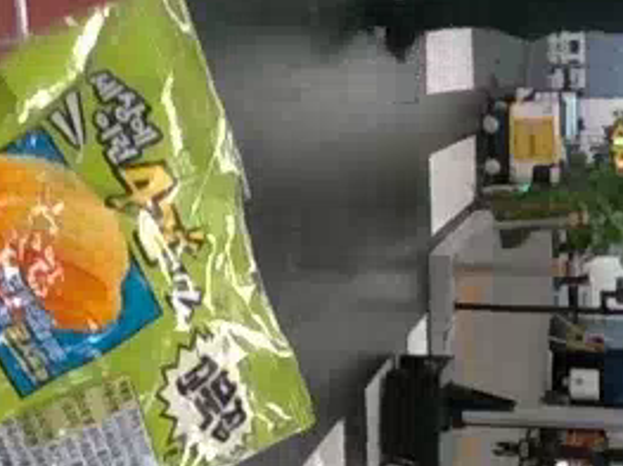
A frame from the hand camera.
* **the point at [20, 221] camera distance:** 0.26 metres
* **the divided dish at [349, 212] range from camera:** not visible
* **snack bag pixel:** [34, 289]
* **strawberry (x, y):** strawberry not visible
